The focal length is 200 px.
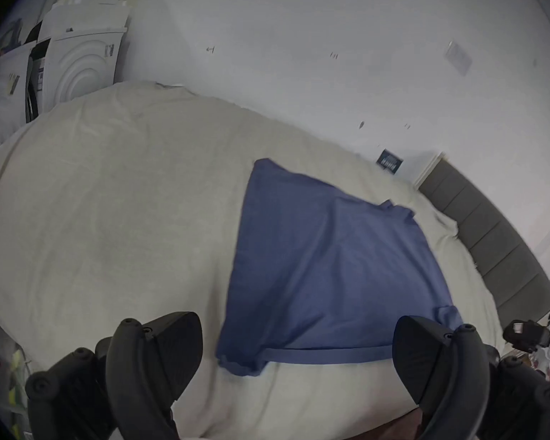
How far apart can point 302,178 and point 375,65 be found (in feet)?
2.977

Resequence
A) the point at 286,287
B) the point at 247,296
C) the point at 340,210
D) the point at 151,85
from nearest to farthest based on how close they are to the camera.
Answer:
the point at 247,296 → the point at 286,287 → the point at 340,210 → the point at 151,85

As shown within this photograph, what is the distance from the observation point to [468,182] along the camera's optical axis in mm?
746

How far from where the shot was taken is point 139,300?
0.205 metres

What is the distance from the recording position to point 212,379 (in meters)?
0.174

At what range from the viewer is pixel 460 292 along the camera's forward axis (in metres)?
0.453

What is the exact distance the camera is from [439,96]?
32.13 inches

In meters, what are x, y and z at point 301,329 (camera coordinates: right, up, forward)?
(0.033, -0.151, 0.250)

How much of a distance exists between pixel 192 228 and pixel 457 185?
50.49 inches

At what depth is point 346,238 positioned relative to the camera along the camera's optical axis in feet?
1.425

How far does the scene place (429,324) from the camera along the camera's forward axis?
61mm

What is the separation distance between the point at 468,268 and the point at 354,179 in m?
0.638

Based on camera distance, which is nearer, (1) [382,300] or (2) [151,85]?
(1) [382,300]

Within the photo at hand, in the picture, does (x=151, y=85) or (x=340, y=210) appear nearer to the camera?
(x=340, y=210)

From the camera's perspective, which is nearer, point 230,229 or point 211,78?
point 230,229

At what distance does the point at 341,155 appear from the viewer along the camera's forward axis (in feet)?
3.000

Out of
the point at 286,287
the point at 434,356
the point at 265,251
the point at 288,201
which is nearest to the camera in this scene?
the point at 434,356

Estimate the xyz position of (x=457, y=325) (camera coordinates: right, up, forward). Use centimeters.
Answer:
(45.0, -26.7, 31.7)

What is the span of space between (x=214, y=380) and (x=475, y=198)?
1.238 meters

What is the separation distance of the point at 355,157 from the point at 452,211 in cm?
63.5

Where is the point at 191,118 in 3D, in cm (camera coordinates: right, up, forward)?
(-29.7, 34.6, 61.1)

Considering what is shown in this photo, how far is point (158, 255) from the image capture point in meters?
0.258

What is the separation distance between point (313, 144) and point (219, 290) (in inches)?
31.03
